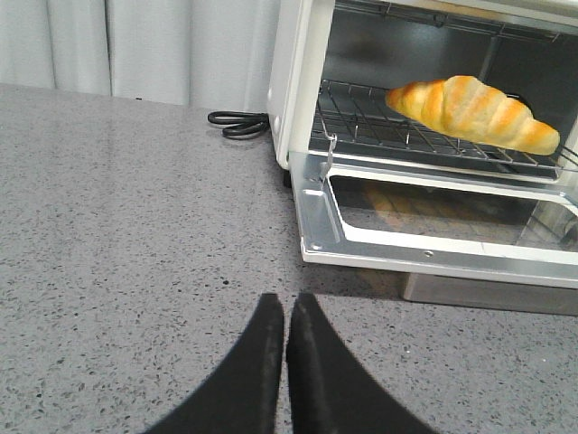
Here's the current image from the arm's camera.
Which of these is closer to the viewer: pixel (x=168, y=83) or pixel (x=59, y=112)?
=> pixel (x=59, y=112)
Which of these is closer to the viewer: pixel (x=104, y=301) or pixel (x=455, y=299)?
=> pixel (x=104, y=301)
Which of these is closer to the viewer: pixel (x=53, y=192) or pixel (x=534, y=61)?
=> pixel (x=53, y=192)
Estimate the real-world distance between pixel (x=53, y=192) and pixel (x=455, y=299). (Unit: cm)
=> 32
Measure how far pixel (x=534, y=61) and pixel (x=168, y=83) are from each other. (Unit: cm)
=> 47
